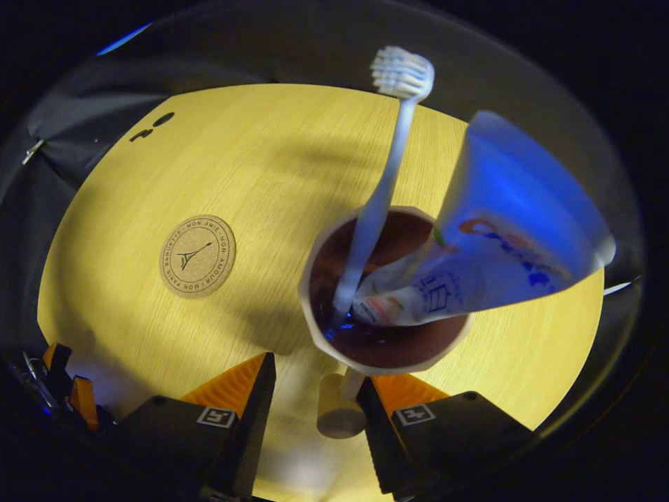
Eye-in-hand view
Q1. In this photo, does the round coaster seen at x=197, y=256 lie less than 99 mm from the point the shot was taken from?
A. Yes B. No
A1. B

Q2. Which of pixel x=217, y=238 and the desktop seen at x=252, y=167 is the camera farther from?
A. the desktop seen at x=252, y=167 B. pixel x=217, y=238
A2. A

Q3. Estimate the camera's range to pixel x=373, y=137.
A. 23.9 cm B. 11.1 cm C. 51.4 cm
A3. A

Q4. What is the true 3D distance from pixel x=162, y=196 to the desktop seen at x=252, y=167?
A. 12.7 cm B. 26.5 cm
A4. A

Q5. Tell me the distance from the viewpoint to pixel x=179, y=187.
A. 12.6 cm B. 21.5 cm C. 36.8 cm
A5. B

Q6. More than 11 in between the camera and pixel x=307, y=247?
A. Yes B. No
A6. B

